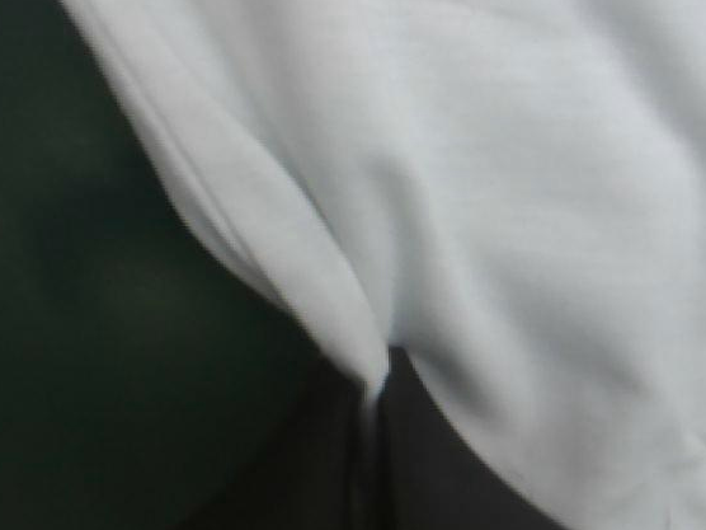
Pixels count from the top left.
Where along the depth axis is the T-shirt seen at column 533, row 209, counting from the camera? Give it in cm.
10.3cm
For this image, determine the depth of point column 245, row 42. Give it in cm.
9.3cm
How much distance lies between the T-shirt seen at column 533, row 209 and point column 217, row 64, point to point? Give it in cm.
5.5cm
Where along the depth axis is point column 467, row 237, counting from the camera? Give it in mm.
104mm
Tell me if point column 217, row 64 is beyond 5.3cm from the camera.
Yes
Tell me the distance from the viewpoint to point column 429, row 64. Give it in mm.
95mm
